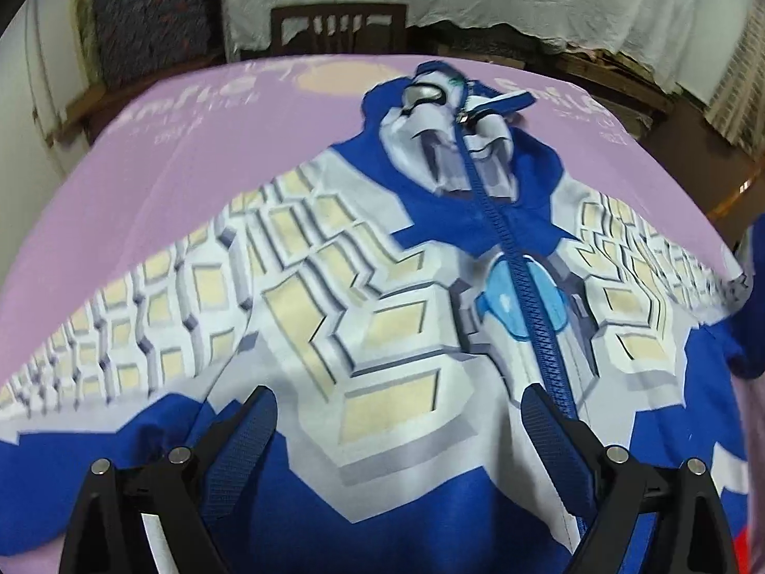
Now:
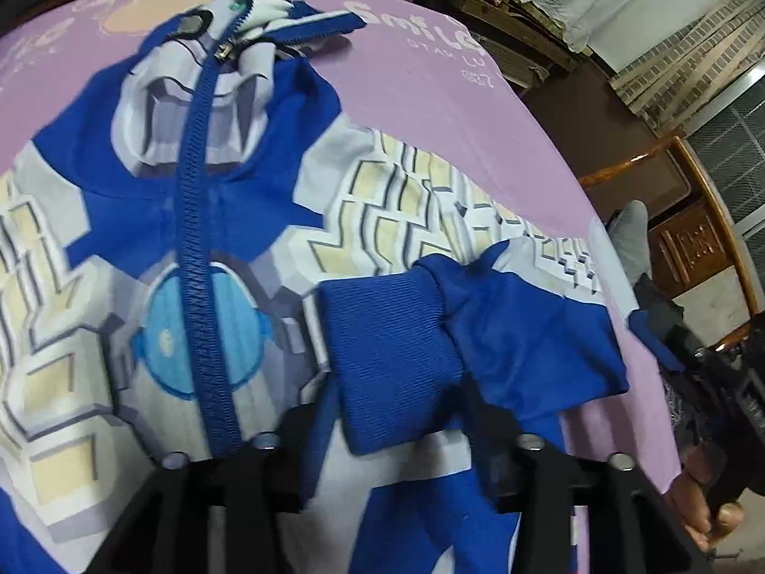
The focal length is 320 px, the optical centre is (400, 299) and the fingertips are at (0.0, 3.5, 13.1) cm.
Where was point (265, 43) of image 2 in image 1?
[494, 114]
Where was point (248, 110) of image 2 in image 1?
[505, 162]
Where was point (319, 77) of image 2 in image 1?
[539, 142]
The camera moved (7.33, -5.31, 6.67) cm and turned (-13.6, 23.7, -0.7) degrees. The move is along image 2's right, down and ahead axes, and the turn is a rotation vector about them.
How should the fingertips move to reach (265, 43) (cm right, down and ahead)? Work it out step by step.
Match in image 1: (494, 114)
Lens distortion: too large to triangulate
Depth by eye ≈ 13.5 cm
Right of the camera ≈ -8.2 cm
Down from the camera ≈ -15.6 cm
From the fingertips = (right, down, depth) - fingertips = (-8.2, -15.6, 13.5) - (0.0, 3.5, 13.1) = (-8.2, -19.1, 0.4) cm
Between the fingers? no
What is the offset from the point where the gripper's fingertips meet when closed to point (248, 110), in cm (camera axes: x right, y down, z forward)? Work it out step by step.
Match in image 1: (505, 162)
Lens distortion: too large to triangulate
Depth by eye ≈ 13.3 cm
Right of the camera ≈ -8.0 cm
Down from the camera ≈ -9.9 cm
From the fingertips = (right, down, depth) - fingertips = (-8.0, -9.9, 13.3) - (0.0, 3.5, 13.1) = (-8.0, -13.4, 0.2) cm
Between the fingers? no
